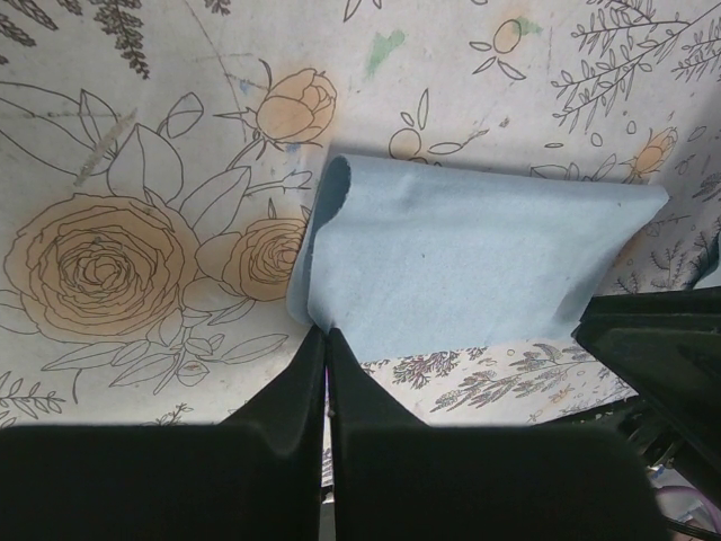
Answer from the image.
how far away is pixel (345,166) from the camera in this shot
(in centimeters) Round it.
12 cm.
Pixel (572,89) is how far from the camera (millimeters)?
144 mm.
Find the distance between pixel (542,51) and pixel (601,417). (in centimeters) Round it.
25 cm.
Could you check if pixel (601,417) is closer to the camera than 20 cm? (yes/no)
No.
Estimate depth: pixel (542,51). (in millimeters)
131 mm.
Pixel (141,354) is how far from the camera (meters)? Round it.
0.12 m.
